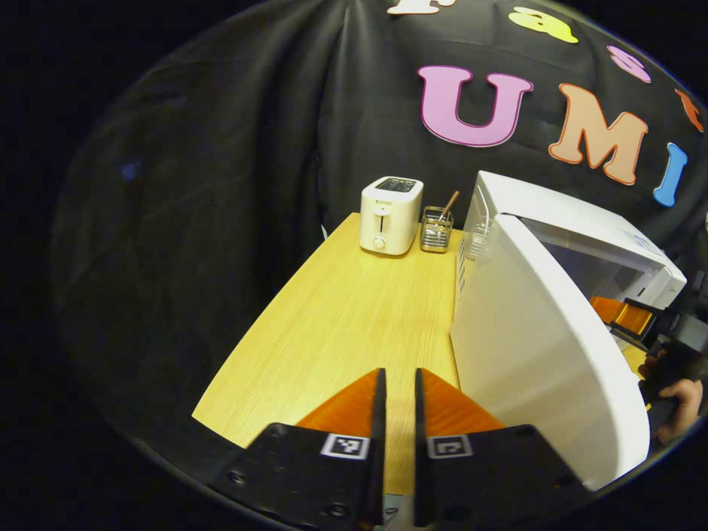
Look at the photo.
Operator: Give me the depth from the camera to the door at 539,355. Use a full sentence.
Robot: Along the camera's viewing axis, the door at 539,355 is 12.2 cm out.
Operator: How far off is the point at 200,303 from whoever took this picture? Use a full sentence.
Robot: From where the picture was taken, the point at 200,303 is about 45.3 cm away.
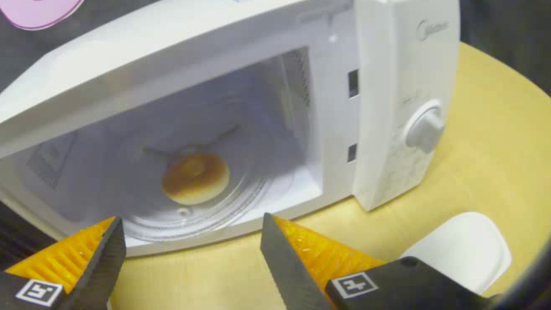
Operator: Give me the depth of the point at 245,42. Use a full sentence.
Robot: Along the camera's viewing axis, the point at 245,42 is 12.8 cm out.
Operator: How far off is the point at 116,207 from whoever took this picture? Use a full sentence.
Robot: From where the picture was taken, the point at 116,207 is about 29.1 cm away.
